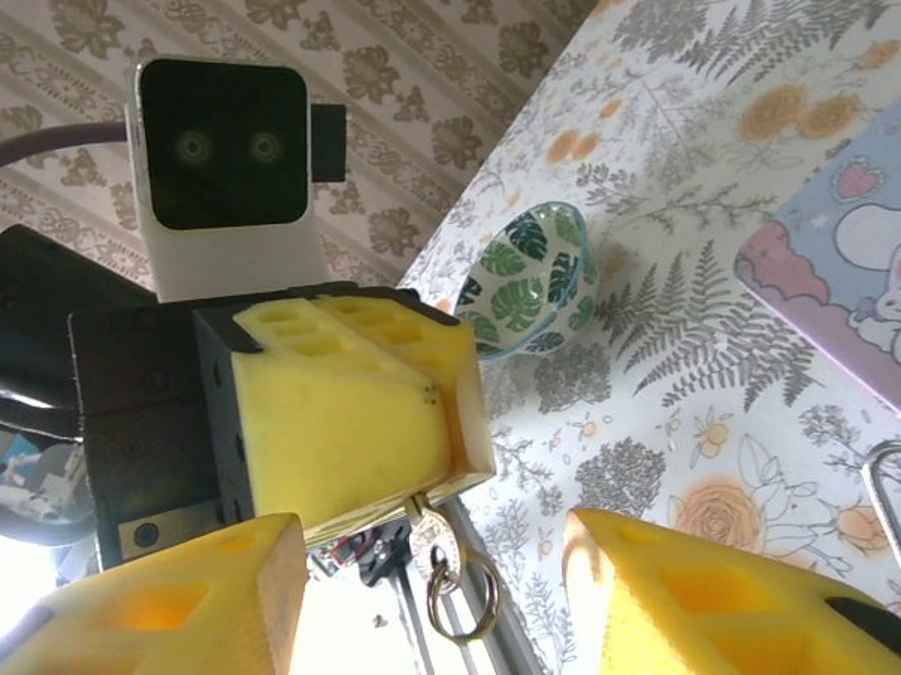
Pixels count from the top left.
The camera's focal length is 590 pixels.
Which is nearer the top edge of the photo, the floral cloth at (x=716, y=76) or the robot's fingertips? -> The floral cloth at (x=716, y=76).
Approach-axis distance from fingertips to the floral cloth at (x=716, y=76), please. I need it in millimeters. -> ~378 mm.
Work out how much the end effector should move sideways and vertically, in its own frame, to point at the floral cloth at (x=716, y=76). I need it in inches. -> 8.3 in to the right; 2.0 in up.
